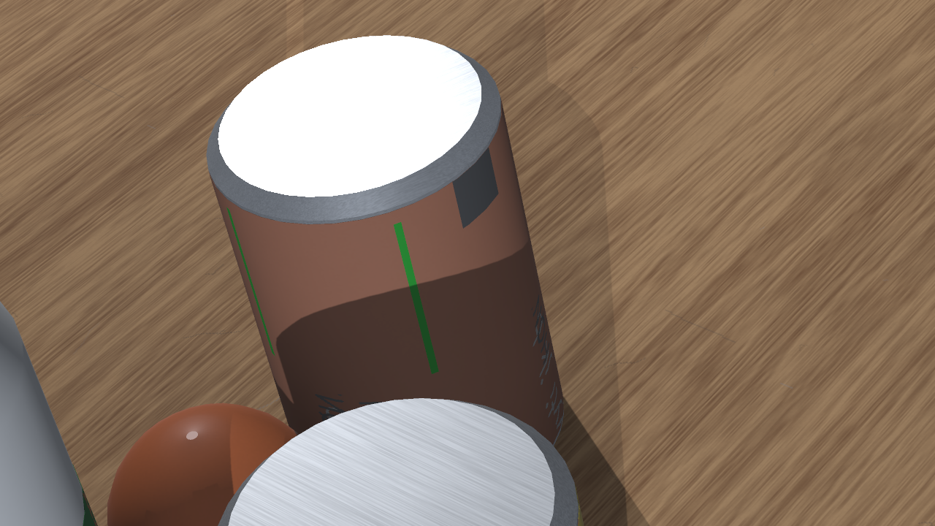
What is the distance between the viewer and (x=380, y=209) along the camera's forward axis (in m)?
0.531

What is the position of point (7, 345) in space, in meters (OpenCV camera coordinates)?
(-0.077, 0.014, 0.381)

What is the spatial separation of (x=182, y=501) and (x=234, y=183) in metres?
0.077

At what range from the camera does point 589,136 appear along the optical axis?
0.719 meters

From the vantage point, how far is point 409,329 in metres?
0.553

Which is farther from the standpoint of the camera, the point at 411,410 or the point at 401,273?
the point at 401,273

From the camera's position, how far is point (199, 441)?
0.554 meters

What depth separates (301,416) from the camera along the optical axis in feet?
1.928

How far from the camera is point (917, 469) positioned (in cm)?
58.3

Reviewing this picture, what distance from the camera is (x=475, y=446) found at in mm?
458

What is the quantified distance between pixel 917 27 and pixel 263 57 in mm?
223

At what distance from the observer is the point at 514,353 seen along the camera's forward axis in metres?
0.577

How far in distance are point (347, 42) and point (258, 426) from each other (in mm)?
101

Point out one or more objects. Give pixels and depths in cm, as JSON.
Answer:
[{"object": "can", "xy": [385, 233], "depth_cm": 53.5}]

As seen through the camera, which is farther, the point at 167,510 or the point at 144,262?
the point at 144,262

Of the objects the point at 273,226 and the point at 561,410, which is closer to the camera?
the point at 273,226

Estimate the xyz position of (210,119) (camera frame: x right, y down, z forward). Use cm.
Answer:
(-8.7, -4.8, 76.4)

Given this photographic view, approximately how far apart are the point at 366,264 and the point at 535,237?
0.151 metres
